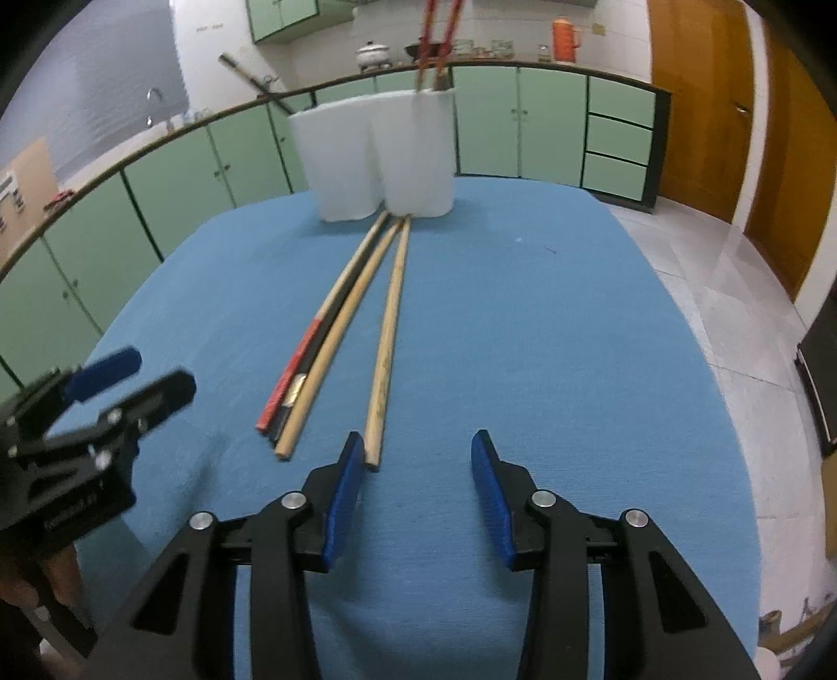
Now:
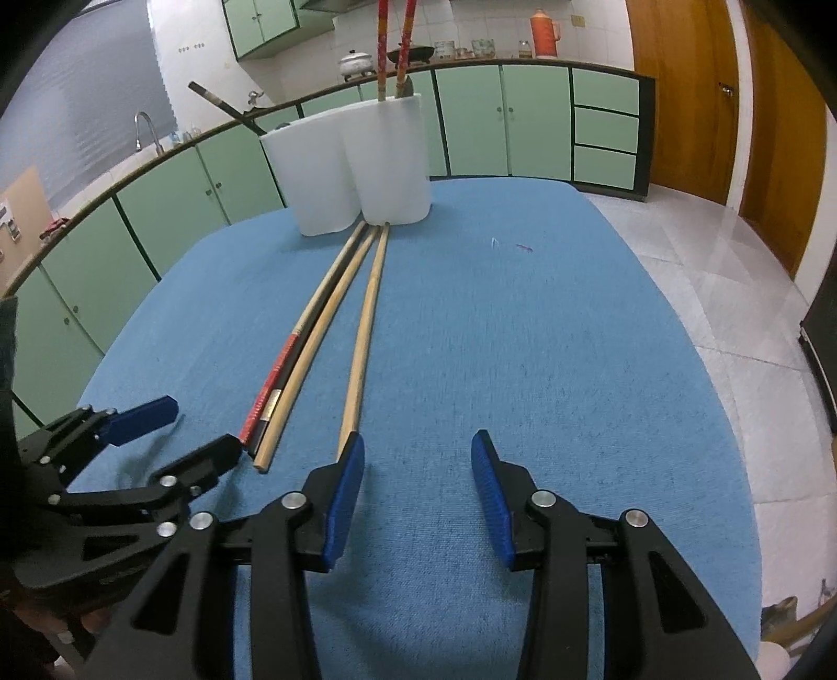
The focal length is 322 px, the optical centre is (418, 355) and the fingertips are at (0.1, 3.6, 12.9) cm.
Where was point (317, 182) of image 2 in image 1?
[341, 167]
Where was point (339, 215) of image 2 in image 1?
[361, 203]
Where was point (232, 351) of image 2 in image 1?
[248, 333]
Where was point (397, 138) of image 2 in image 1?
[429, 131]
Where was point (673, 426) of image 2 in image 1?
[681, 430]
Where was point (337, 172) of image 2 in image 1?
[363, 159]
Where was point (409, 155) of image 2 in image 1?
[439, 148]
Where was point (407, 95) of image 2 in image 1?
[446, 88]
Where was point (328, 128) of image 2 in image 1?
[358, 114]
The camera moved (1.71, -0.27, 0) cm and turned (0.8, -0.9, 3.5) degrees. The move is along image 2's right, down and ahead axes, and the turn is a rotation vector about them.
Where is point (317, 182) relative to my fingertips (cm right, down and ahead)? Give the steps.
Same point in image 1: (341, 167)
Lens distortion: too large to triangulate
Estimated depth ≈ 24.9 cm
Right of the camera ≈ -9.1 cm
Down from the camera ≈ -15.6 cm
From the fingertips = (right, down, depth) - fingertips = (-9.1, -15.6, 24.9) - (0.1, 3.6, 12.9) = (-9.2, -19.2, 12.0) cm
Would closing now pinch that exact spot? no
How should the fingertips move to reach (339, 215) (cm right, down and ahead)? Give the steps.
Same point in image 1: (361, 203)
Lens distortion: small
Without the rotation = (361, 203) rotated by (-0.8, 0.9, -3.5) degrees = (358, 212)
Shift in x = 358 - 339 = 19 px
Pixels from centre = 358 - 418 = -60 px
Depth = (focal length × move right - pixels from centre × move ahead) / shift = (322 × 1.71 - (-60) × 0) / 19 = (550.62 - 0) / 19 = 550.62 / 19 = 29.0 cm
Right of the camera ≈ -7.8 cm
Down from the camera ≈ -13.9 cm
From the fingertips = (right, down, depth) - fingertips = (-7.8, -13.9, 29.0) - (0.1, 3.6, 12.9) = (-7.9, -17.5, 16.1) cm
Would closing now pinch that exact spot? no
